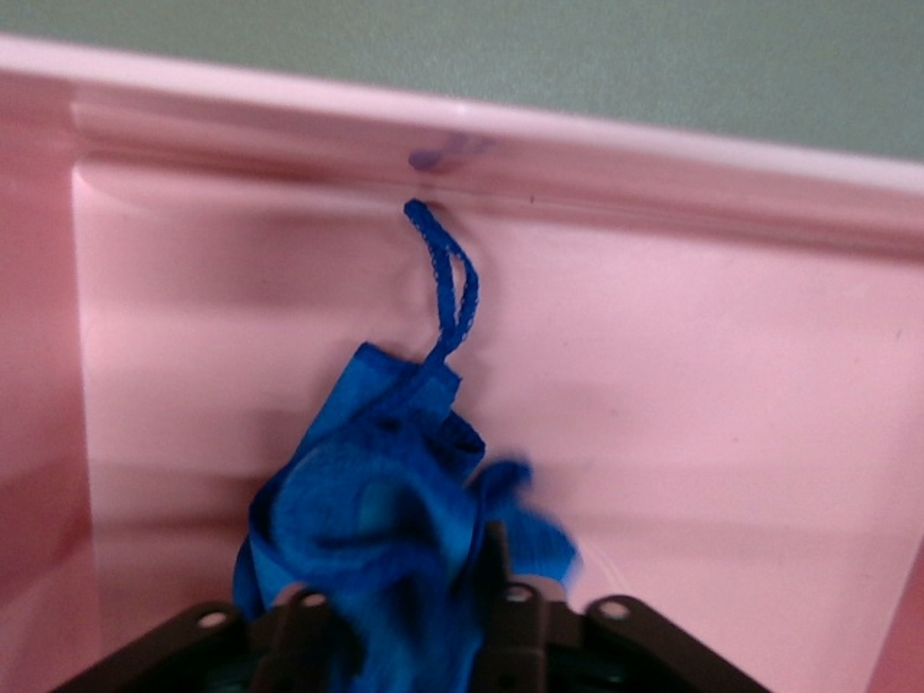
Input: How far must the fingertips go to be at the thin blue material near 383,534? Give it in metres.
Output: My estimate: 0.017 m.
